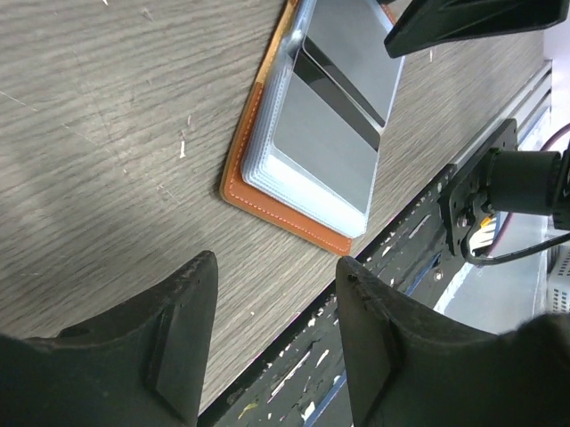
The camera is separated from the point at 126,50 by 136 mm.
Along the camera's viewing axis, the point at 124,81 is 137 mm out.
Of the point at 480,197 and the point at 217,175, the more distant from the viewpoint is the point at 480,197.
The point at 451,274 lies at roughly 373 mm from the camera.
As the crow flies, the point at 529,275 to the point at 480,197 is 339 mm.
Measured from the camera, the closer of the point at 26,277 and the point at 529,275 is the point at 26,277.
